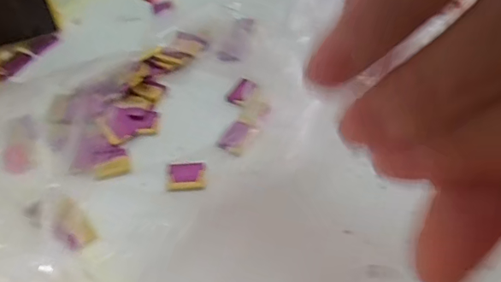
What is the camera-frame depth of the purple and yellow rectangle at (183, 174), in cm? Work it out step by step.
Opposite edges: (168, 176), (204, 176)
True size across the line of sight ≈ 3.8 cm
Apparent size = 204 - 168 = 36 px
Focal length ≈ 480 px
Depth = focal length × true size / apparent size = 480 × 3.8 / 36 = 50.7 cm
